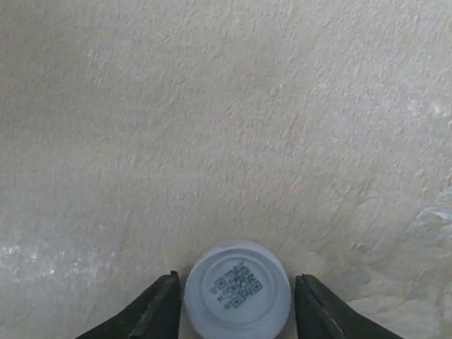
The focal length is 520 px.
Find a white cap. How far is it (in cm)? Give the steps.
Position in the image: (237, 290)
Edge pixels: (190, 317), (286, 276)
Apparent span = √((286 - 190)² + (317 - 276)²) = 104 px
Actual span ≈ 3.1 cm
Distance from the camera = focal length × actual span / apparent span = 520 × 3.1 / 104 = 15.5 cm
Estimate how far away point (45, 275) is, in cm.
15.7
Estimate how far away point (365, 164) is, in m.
0.15
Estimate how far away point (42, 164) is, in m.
0.15
